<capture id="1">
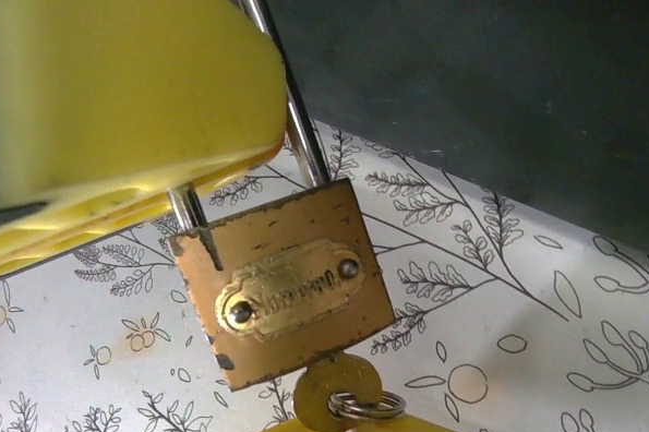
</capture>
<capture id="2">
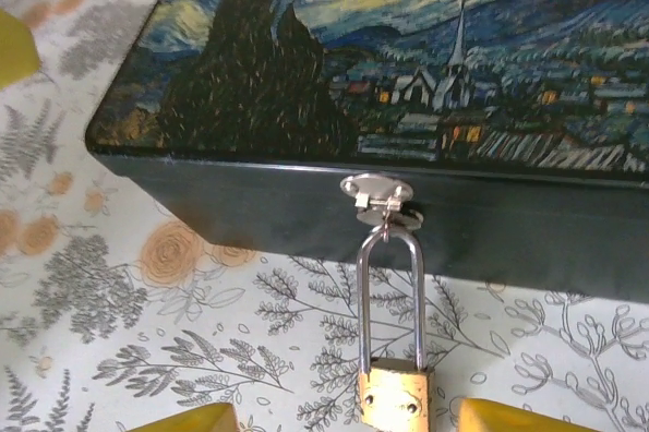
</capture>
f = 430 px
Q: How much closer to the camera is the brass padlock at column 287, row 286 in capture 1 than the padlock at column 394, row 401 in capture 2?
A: 3.8 inches
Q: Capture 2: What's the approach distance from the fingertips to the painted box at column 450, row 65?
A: 3.0 inches
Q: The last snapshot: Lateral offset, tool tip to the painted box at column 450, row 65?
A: 1.3 inches right
